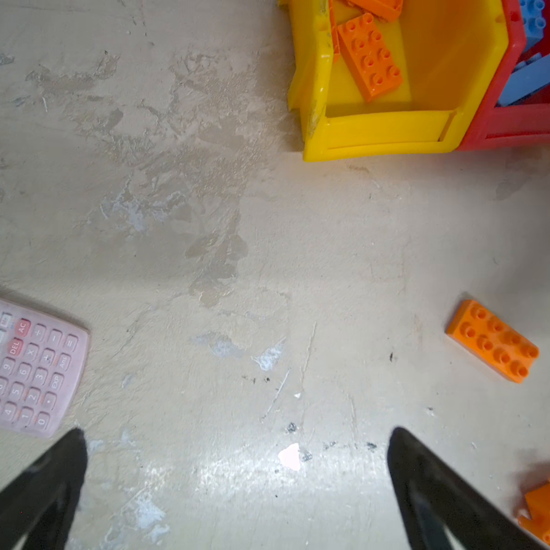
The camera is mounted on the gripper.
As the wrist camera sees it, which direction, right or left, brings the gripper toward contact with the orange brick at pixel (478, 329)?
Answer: right
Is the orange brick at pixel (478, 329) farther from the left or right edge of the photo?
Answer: left
